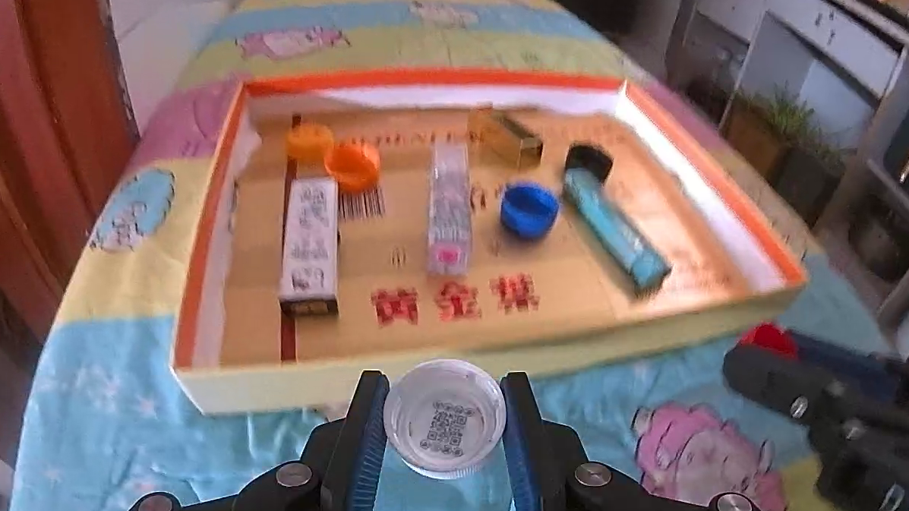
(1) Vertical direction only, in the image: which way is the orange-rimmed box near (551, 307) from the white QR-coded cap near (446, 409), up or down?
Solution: Up.
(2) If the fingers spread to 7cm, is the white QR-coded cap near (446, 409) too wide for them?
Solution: No.
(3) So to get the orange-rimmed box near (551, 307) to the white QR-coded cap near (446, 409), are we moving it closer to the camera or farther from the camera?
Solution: Closer.
